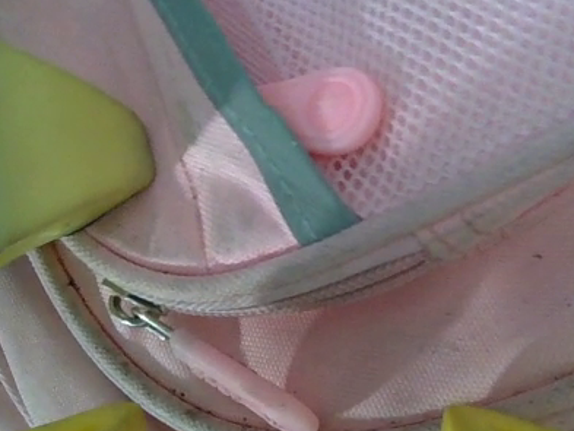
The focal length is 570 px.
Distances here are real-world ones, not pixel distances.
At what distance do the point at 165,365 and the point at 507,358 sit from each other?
6.5 centimetres

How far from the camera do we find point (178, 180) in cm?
10.7

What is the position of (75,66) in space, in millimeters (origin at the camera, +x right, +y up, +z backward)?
(-44, 31, -120)

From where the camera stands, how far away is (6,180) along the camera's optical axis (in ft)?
0.283

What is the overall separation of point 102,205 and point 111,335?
35 millimetres

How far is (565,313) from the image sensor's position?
91 millimetres

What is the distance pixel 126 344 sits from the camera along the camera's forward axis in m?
0.120

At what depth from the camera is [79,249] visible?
0.111 metres

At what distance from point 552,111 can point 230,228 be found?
0.055 meters

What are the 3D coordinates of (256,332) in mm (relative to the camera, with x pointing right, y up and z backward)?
(-6, -22, -108)

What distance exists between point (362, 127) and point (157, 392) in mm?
69

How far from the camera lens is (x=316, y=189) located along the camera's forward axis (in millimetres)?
91

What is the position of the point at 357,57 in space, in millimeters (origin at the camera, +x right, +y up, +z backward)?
(12, 26, -94)

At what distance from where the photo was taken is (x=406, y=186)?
89mm

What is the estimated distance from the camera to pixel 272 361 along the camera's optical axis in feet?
0.355

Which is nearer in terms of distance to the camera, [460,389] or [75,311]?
[460,389]

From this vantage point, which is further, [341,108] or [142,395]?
[142,395]

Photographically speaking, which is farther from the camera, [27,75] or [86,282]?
[86,282]

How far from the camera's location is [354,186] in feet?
0.303

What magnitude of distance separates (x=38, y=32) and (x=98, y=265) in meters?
0.053

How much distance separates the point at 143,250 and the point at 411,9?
6.3 centimetres
